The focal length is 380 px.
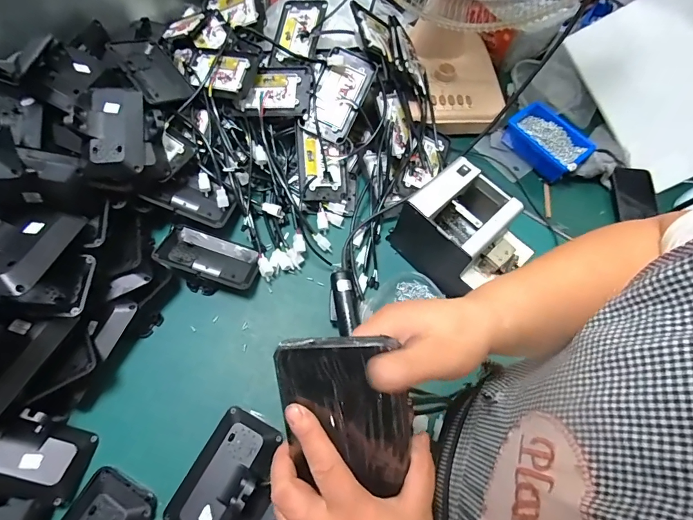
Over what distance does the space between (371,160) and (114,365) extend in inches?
21.29

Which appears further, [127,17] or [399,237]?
[127,17]

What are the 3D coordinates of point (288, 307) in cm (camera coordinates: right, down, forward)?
(-9.6, 7.8, 62.7)

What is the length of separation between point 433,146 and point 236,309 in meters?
0.467

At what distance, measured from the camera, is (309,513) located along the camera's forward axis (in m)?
0.260

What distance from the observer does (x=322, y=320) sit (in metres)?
0.619

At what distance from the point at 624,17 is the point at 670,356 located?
838mm

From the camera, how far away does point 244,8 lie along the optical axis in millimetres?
765

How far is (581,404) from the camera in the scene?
25.0 cm

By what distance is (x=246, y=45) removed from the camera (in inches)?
28.66

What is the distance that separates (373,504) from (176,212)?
0.528 m

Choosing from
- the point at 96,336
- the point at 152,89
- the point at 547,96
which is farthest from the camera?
the point at 547,96

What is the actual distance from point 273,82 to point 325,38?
0.459 feet

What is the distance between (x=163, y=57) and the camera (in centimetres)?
70.3

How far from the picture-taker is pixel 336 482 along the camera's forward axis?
0.254 m

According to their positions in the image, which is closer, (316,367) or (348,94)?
(316,367)

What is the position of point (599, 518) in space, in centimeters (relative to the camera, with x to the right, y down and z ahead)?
(13.7, 14.0, 20.6)

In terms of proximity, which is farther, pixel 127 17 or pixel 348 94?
pixel 127 17

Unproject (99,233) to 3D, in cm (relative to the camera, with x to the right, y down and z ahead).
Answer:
(-35.7, -3.9, 55.2)

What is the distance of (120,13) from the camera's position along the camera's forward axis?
866 mm

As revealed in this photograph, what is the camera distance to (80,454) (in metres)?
0.510

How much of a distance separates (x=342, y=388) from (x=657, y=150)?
0.902 metres

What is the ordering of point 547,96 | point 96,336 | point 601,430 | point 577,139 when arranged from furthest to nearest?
1. point 547,96
2. point 577,139
3. point 96,336
4. point 601,430
